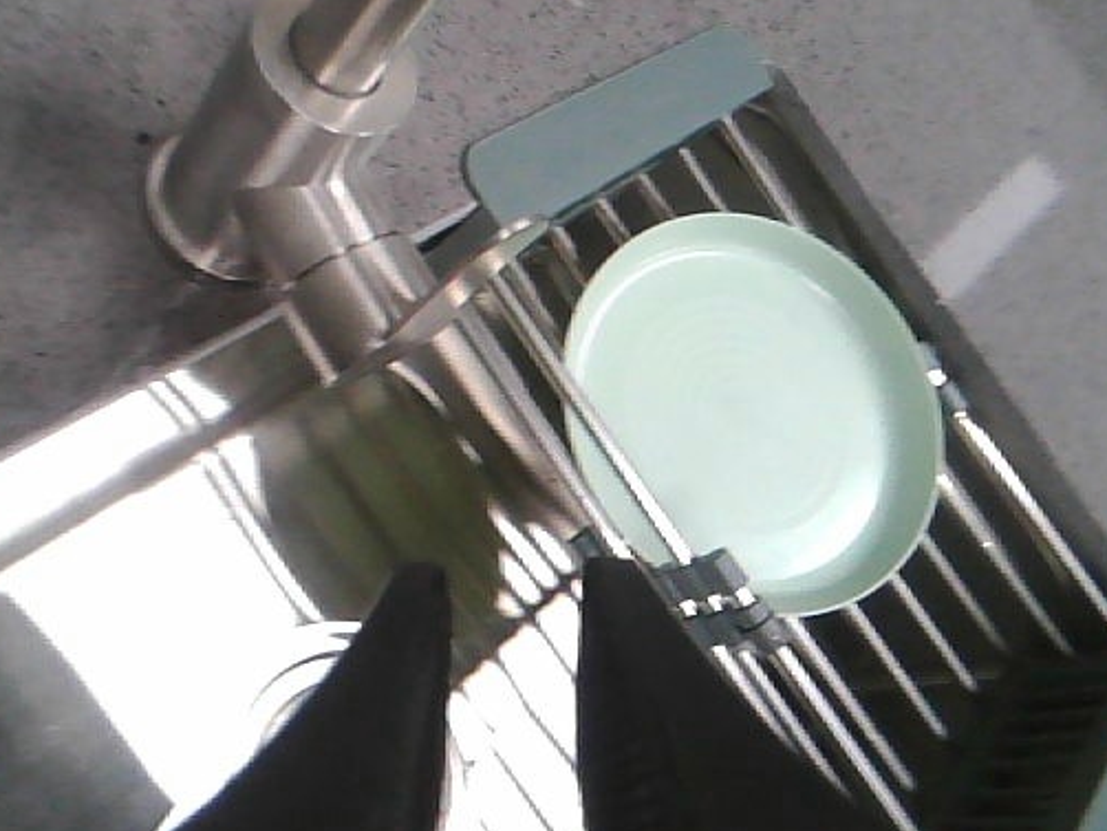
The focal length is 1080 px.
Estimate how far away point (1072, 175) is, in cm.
60.3
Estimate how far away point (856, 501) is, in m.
0.48
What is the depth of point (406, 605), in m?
0.10
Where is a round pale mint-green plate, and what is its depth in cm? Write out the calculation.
Location: (744, 362)
Edges: (656, 228), (892, 574)
Span in the image = √((892 − 656)² + (574 − 228)²) = 419 px
Physical span ≈ 17.7 cm
Distance = focal length × physical span ÷ span in the image = 1080 × 17.7 ÷ 419 = 45.6 cm
